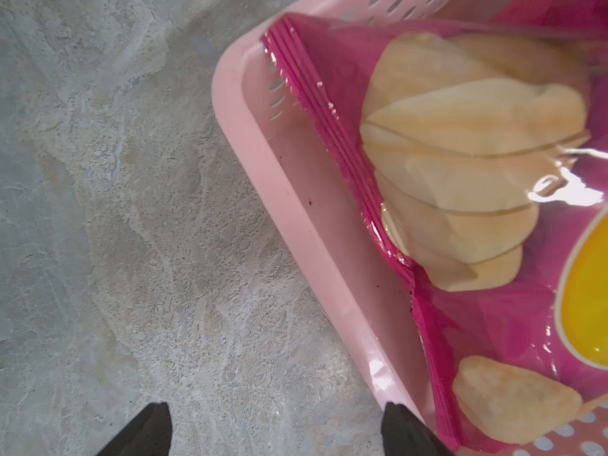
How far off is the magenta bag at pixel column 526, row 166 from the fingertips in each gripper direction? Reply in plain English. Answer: Relative to the gripper's fingertips, the magenta bag at pixel column 526, row 166 is positioned 0.072 m to the right, 0.068 m up and 0.024 m forward.
